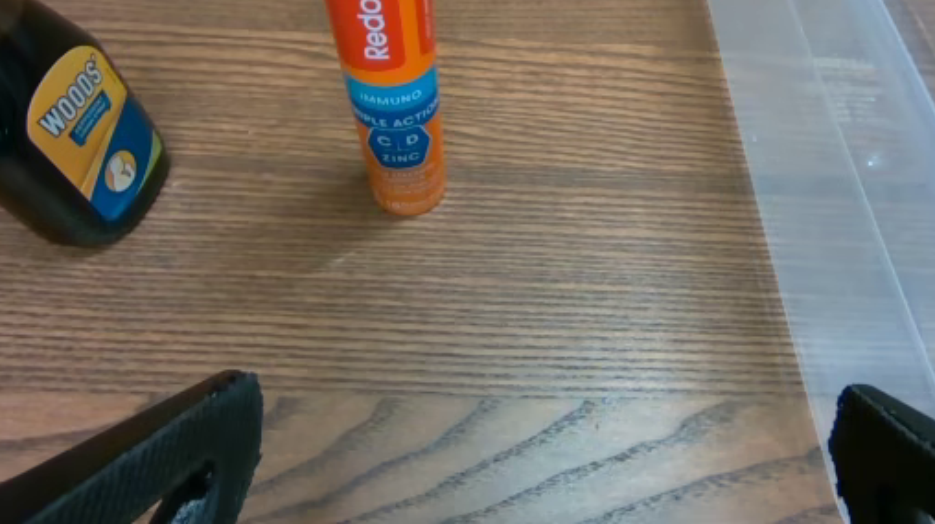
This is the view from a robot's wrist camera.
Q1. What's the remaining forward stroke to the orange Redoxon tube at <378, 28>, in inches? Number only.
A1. 3.2

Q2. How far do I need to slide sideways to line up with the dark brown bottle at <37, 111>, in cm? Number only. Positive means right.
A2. -13.9

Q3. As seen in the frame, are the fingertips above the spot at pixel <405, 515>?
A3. yes

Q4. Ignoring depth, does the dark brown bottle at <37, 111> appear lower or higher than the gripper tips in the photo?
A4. higher

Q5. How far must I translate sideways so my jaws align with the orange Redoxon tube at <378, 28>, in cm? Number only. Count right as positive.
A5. -4.1

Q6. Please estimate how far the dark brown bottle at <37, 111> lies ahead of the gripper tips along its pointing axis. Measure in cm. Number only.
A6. 8.4

